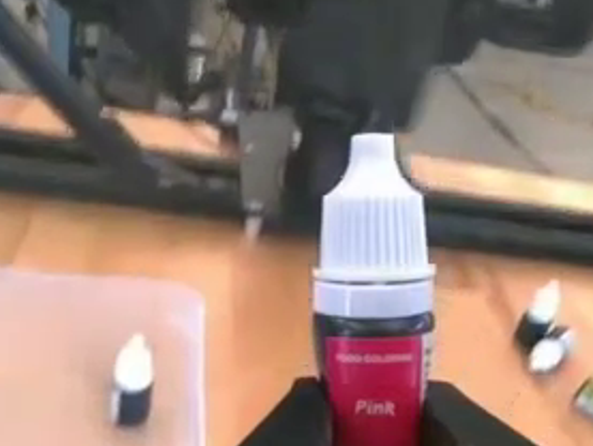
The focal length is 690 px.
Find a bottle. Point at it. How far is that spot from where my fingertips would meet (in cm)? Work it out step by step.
Where the fingertips would meet: pixel (374, 420), depth ≈ 10.9 cm
Bottle: pixel (373, 275), depth ≈ 9.7 cm
Ahead = object depth - fingertip depth = 9.7 - 10.9 = -1.2 cm
Right of the fingertips ≈ -0.1 cm
Down from the fingertips ≈ -2.2 cm
Total distance = √(ahead² + right² + down²) = √((-1.2)² + (-0.1)² + (-2.2)²) = 2.5 cm
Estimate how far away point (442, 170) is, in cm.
68.7
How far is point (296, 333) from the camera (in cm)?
43.4
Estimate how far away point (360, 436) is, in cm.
9.8
